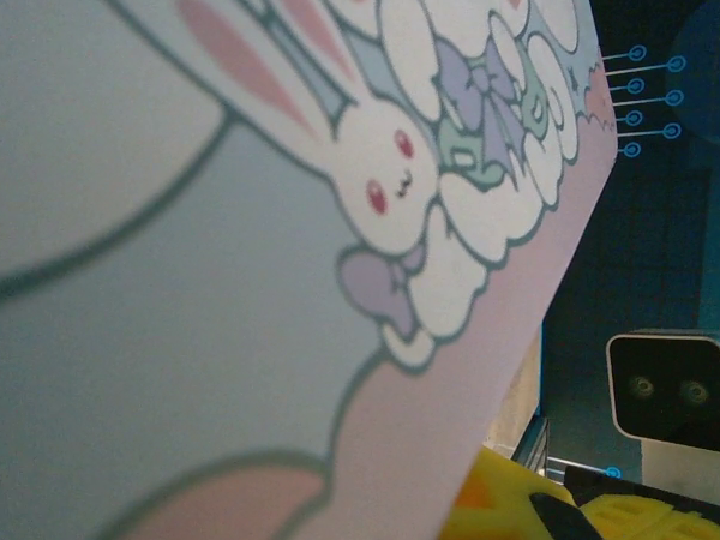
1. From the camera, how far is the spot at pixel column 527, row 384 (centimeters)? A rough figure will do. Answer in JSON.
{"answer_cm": 54}
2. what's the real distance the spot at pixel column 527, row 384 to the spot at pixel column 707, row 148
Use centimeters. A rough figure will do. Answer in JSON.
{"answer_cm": 34}
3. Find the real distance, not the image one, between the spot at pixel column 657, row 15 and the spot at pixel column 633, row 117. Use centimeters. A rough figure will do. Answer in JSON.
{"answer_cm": 11}
